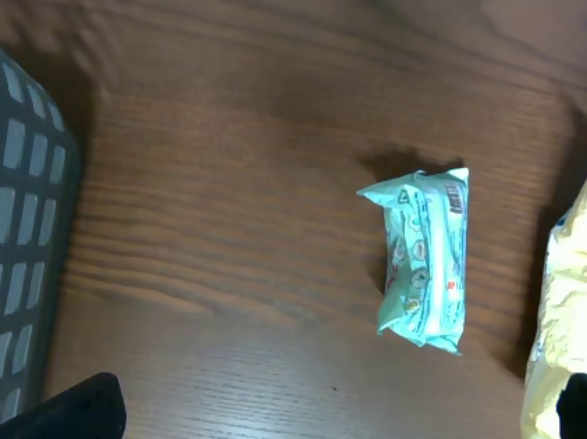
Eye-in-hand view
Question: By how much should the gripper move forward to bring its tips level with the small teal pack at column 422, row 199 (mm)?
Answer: Approximately 193 mm

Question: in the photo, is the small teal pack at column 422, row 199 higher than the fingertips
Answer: Yes

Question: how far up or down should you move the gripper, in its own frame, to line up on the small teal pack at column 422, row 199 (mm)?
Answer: 28 mm down

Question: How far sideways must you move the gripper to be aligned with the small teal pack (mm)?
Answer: 53 mm to the right

